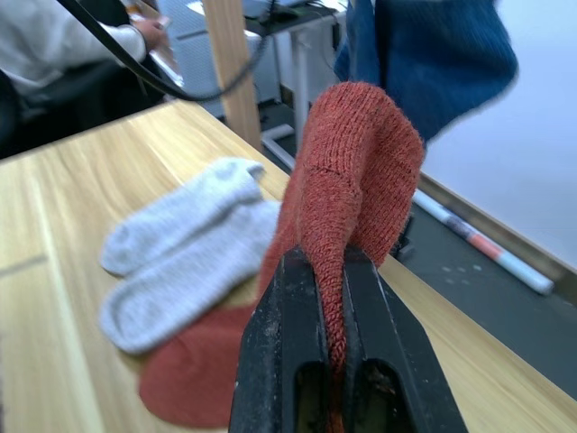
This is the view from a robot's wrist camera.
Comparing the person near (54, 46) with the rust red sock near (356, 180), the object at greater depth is the person.
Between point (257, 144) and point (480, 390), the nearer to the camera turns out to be point (480, 390).
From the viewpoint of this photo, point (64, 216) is 14.8 in away.
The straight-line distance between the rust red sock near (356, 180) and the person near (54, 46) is 39.3 in.
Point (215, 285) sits 10.7 in from the camera.
